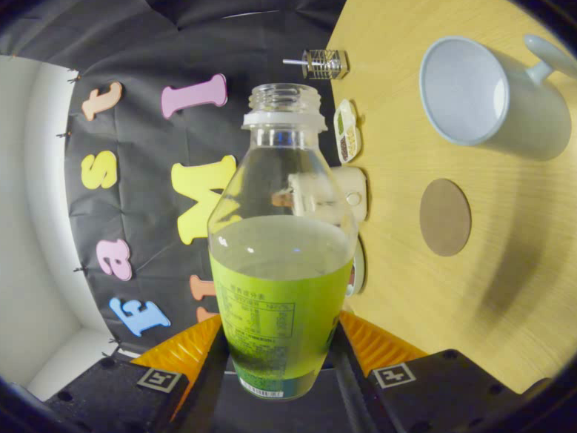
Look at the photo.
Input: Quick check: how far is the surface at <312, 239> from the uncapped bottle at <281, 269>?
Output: approx 1.4 cm
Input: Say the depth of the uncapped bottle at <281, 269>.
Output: The camera is 7.0 cm from the uncapped bottle at <281, 269>.
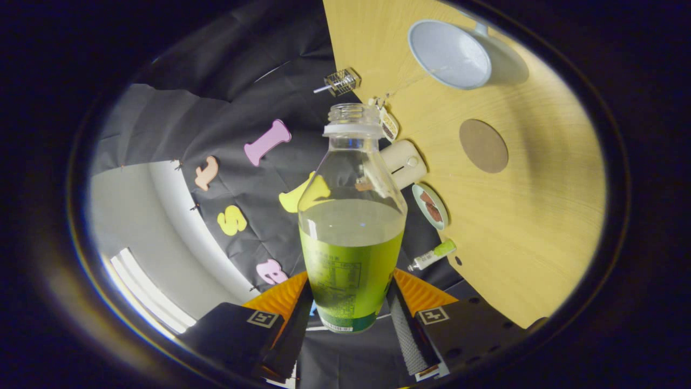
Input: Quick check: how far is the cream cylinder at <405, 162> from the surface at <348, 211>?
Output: approx 38.5 cm
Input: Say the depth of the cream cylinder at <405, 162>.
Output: The camera is 41.4 cm from the cream cylinder at <405, 162>.
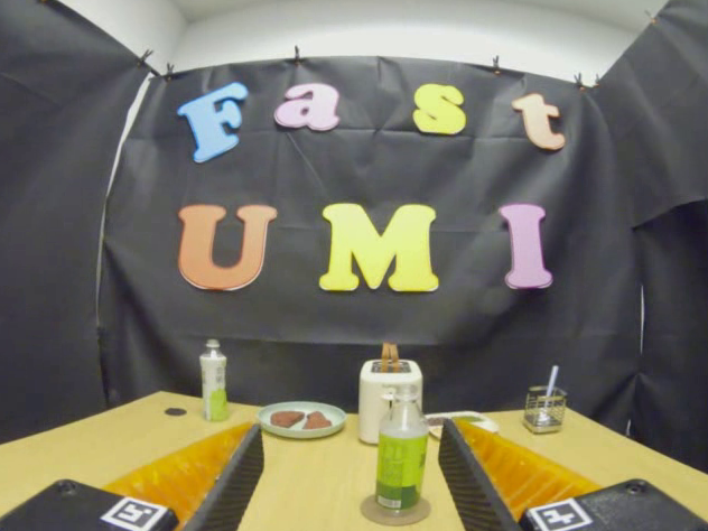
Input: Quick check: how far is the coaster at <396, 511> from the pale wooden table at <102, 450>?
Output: approx 45.7 cm
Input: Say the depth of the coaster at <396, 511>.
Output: The camera is 32.7 cm from the coaster at <396, 511>.
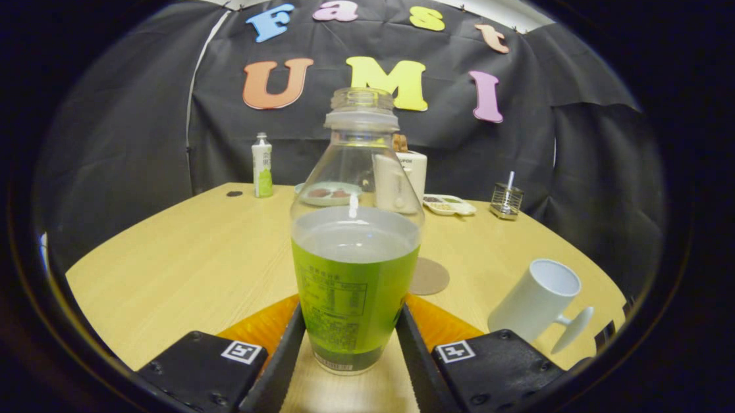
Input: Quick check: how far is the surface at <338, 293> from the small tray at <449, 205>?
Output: approx 52.1 cm
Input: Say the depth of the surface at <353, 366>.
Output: The camera is 10.1 cm from the surface at <353, 366>.
